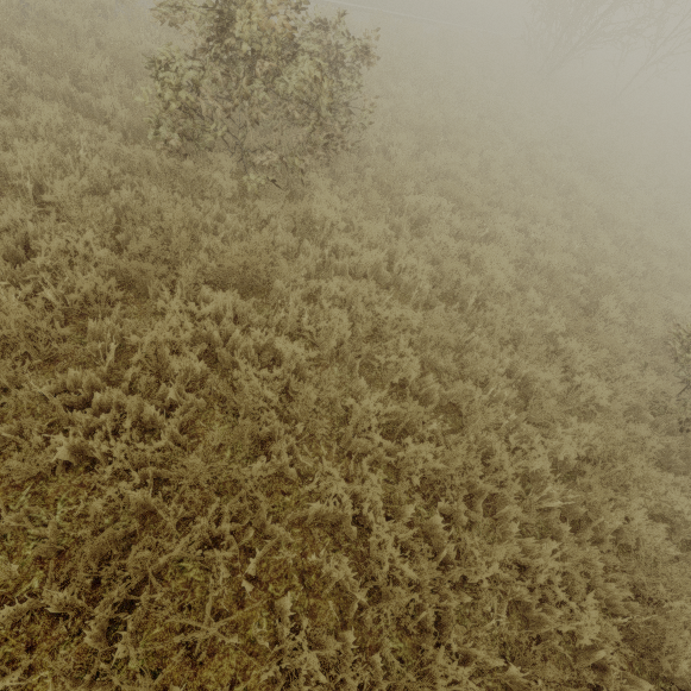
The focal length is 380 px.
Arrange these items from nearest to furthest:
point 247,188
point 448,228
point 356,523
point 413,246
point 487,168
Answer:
point 356,523
point 247,188
point 413,246
point 448,228
point 487,168

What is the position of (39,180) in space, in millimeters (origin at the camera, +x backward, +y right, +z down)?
(-4806, -3905, -2120)

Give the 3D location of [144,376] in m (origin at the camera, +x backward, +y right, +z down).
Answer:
(-3.88, -2.04, 0.31)

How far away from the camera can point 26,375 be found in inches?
139

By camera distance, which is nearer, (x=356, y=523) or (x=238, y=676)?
(x=238, y=676)

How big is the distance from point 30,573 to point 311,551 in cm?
214

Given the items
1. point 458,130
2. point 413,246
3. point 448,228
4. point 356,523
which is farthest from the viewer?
point 458,130

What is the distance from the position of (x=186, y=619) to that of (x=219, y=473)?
1137mm

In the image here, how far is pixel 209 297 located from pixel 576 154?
544 inches

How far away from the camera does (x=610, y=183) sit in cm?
1158

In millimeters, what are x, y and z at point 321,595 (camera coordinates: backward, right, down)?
(-3402, -207, 2169)

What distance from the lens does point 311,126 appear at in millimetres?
5877

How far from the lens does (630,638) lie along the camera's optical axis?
3.93 meters

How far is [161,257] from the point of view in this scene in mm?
4653

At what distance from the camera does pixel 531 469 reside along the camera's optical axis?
4330 millimetres

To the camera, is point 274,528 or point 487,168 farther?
point 487,168

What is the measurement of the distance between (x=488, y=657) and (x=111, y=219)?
6.14 m

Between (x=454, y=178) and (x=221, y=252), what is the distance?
19.9ft

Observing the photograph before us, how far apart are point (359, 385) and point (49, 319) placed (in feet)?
10.8

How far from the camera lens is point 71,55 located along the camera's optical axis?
20.2 ft

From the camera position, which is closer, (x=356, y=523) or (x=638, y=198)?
(x=356, y=523)

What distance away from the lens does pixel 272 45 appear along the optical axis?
5129 mm

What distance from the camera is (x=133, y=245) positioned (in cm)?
445
